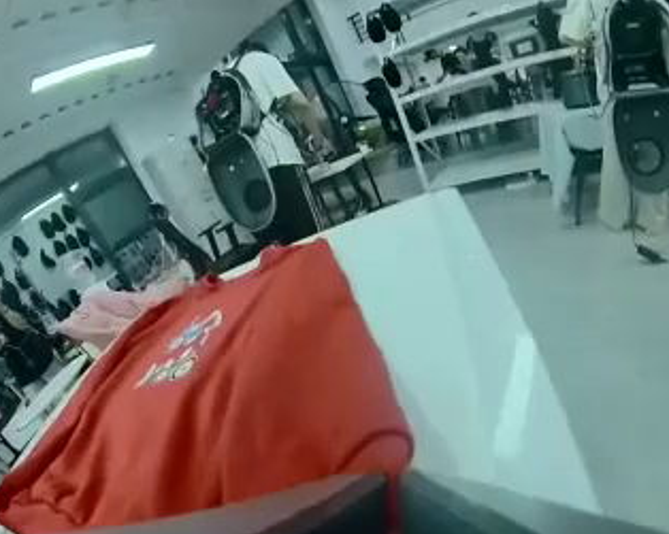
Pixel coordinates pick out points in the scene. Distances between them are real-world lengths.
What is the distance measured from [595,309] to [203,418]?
1429 millimetres

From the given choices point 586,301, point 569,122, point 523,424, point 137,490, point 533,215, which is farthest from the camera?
point 533,215

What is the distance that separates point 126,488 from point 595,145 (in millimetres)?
2117

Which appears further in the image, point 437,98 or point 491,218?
point 437,98

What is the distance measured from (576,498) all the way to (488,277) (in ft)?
0.573

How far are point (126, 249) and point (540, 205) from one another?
483.2 cm

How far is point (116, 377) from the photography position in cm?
42.7

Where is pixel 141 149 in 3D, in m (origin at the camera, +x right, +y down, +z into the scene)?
(-2.686, -1.656, 4.221)

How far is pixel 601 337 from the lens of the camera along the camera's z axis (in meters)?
0.919

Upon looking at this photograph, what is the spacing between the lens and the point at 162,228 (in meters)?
2.322

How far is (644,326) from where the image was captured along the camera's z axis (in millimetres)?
850

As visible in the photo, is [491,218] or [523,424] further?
[491,218]

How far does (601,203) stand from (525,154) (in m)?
1.501

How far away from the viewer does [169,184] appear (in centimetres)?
403.2

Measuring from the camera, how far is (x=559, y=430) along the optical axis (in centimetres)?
10.9

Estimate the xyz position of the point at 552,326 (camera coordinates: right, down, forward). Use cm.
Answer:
(88.3, 22.5, 110.0)

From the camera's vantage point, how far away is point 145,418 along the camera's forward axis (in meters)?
0.296

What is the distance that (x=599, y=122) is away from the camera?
1311 mm

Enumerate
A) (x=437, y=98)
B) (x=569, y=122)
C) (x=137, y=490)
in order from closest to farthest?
(x=137, y=490)
(x=569, y=122)
(x=437, y=98)

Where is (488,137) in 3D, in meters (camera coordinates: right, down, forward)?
(1.884, -1.707, 3.690)

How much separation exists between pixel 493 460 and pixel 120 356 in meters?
0.552

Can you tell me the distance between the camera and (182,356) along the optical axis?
0.385 m

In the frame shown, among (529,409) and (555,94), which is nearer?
(529,409)
